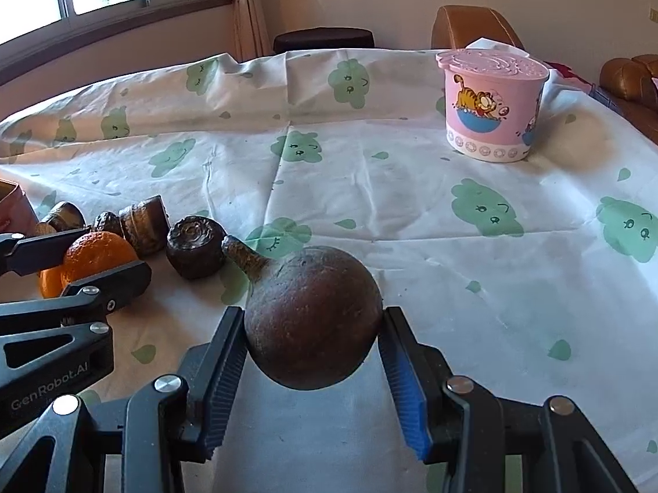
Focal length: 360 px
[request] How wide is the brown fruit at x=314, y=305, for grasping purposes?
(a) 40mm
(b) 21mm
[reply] a
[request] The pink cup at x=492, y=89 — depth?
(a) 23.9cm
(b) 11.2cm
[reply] a
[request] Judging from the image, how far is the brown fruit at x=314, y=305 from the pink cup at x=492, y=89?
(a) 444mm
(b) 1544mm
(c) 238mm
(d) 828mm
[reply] c
